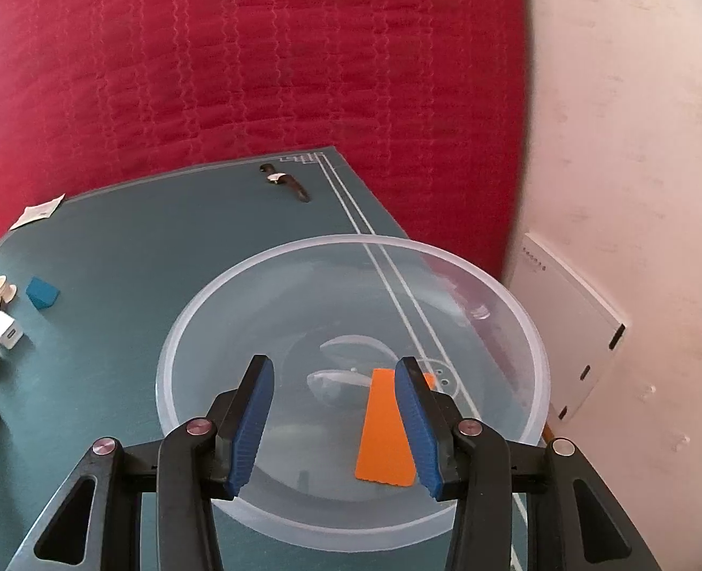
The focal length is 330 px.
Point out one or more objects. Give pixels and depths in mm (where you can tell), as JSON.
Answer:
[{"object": "white panel", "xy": [572, 322], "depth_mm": 659}, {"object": "orange block", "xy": [385, 434], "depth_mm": 147}, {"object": "clear plastic bowl", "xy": [278, 520]}]

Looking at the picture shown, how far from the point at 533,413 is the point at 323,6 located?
0.713 metres

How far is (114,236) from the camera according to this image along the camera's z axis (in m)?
0.367

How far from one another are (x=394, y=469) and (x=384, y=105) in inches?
26.30

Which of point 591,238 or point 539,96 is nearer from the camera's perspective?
point 591,238

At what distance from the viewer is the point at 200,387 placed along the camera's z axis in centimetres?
17.7

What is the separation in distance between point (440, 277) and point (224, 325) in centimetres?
16.6

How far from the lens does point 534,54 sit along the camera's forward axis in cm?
59.1

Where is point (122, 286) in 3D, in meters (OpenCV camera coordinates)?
(-0.231, 0.002, 0.277)

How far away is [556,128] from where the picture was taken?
61.4cm

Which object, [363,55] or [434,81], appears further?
[434,81]

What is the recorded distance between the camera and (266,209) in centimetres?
40.4

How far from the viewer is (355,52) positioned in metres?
0.545

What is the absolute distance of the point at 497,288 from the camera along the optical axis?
0.716ft

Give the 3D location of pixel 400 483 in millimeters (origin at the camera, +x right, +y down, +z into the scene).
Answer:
(26, 99, 143)

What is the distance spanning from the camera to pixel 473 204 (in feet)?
2.598

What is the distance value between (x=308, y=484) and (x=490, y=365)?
0.138 metres

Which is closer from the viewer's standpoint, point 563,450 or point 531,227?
point 563,450
